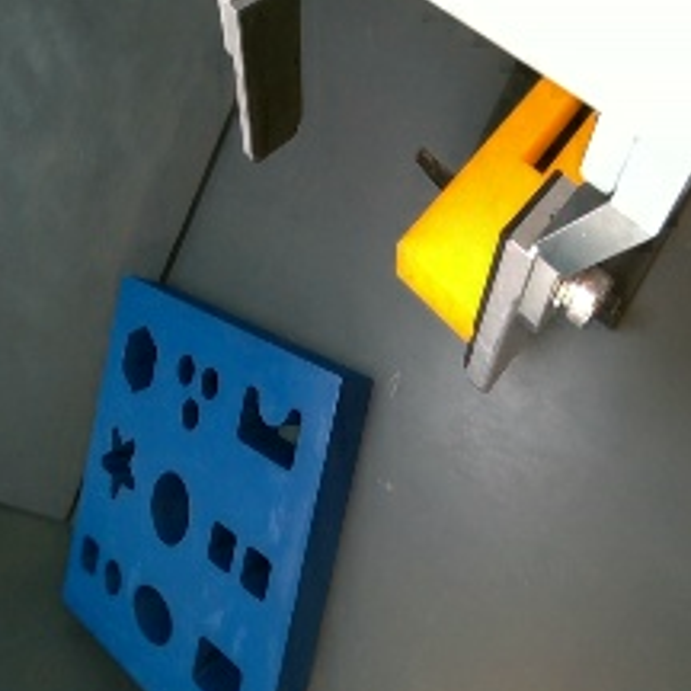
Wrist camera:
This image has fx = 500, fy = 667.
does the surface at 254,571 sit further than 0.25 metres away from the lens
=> yes
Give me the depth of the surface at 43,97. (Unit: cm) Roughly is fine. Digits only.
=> 40
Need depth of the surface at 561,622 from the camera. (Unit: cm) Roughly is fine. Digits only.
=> 30
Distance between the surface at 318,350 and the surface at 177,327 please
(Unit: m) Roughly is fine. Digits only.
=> 0.11
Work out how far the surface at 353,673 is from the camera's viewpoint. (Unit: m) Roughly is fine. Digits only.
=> 0.37
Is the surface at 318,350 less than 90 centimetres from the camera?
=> yes
